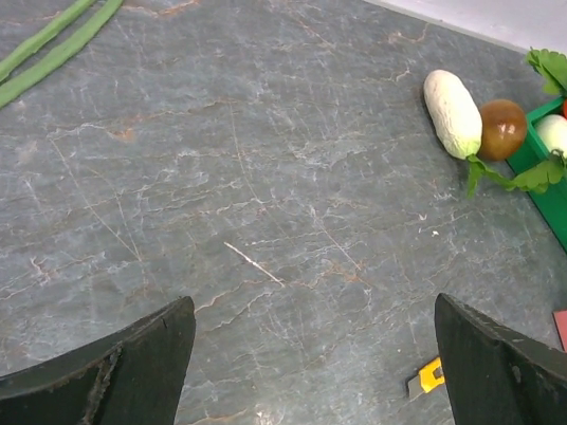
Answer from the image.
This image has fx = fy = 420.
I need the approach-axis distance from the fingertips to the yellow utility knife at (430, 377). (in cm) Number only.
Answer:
9.5
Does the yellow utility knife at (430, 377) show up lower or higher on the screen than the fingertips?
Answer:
lower
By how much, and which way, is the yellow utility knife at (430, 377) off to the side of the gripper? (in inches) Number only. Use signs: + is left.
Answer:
-4.5
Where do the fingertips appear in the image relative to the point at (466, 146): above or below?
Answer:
below
